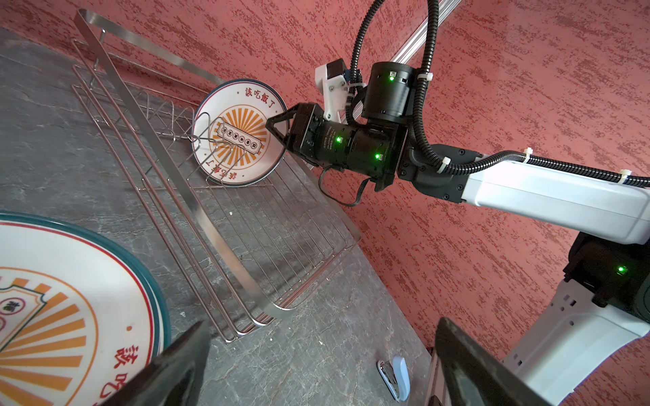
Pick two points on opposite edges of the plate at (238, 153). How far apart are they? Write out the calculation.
Actual size ≈ 17.8 cm
Edges: (236, 185), (241, 79)
Size in the image = √((241 − 236)² + (185 − 79)²) = 106 px
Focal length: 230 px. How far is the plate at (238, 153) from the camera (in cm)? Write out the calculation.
Depth = focal length × actual size ÷ size in the image = 230 × 17.8 ÷ 106 = 38.6 cm
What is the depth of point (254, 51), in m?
0.526
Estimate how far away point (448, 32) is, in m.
0.741
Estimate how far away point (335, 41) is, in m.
0.621
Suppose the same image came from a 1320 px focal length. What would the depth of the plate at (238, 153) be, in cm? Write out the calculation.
Depth = focal length × actual size ÷ size in the image = 1320 × 17.8 ÷ 106 = 221.7 cm
